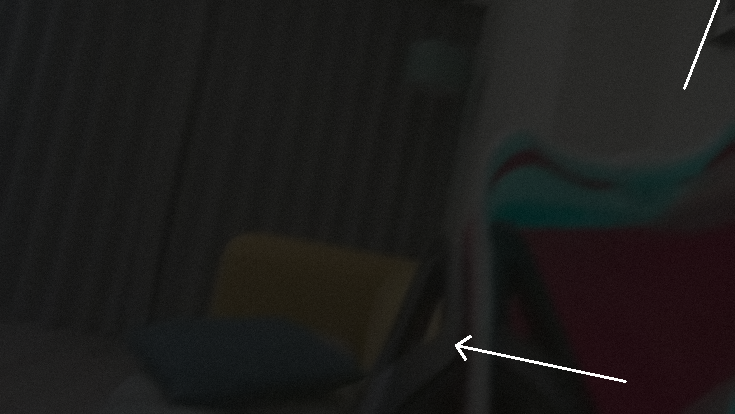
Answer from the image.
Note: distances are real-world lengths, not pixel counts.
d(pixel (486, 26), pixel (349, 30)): 0.74m.
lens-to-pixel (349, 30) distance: 3.79m.
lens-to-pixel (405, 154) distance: 3.76m.
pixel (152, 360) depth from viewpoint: 1.69m.
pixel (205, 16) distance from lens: 3.77m.
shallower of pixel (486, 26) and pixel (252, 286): Pixel (252, 286).
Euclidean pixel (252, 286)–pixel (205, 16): 1.63m.
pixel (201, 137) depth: 3.75m.
